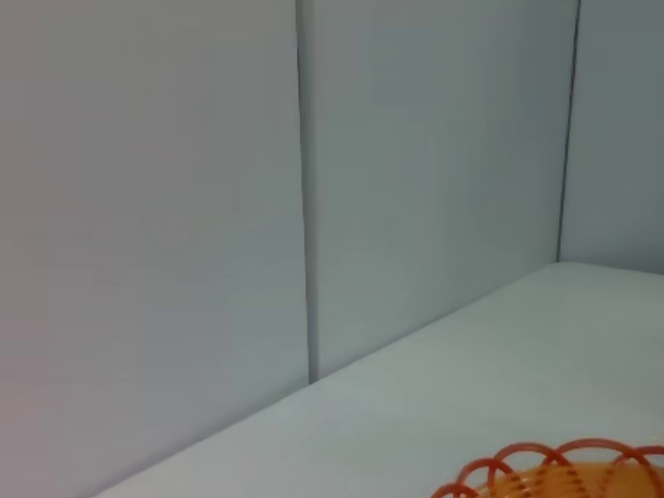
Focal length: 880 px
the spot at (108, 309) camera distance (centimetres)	46
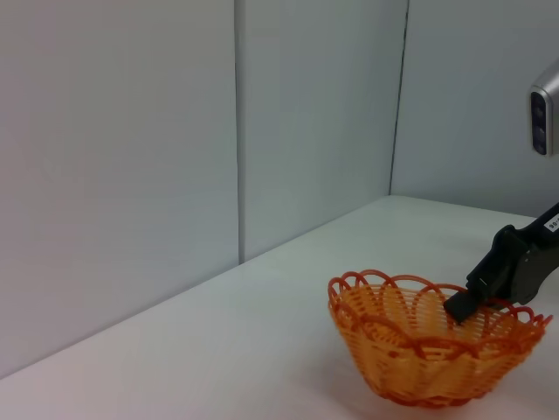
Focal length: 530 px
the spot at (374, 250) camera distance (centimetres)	66
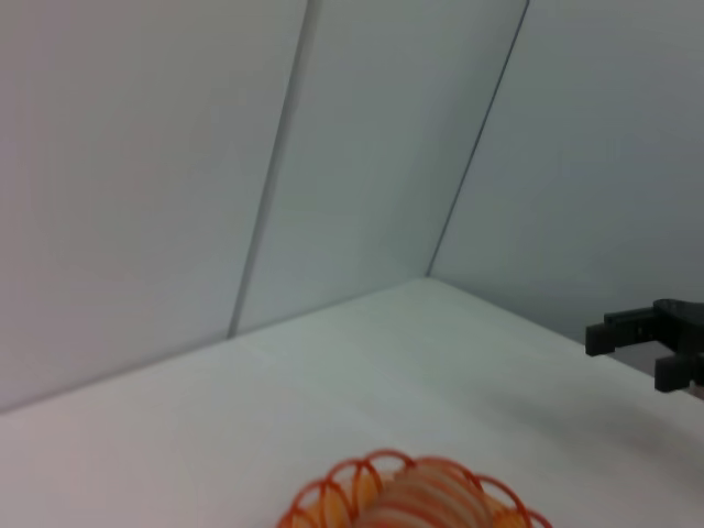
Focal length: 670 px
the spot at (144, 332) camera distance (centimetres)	48
